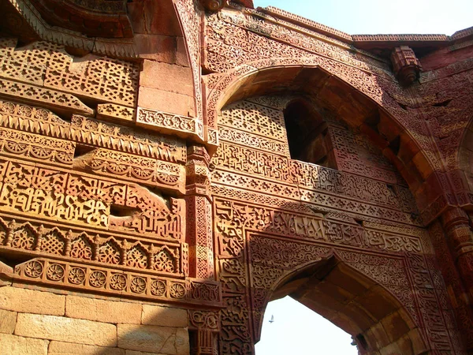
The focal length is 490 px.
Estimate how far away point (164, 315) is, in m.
3.545
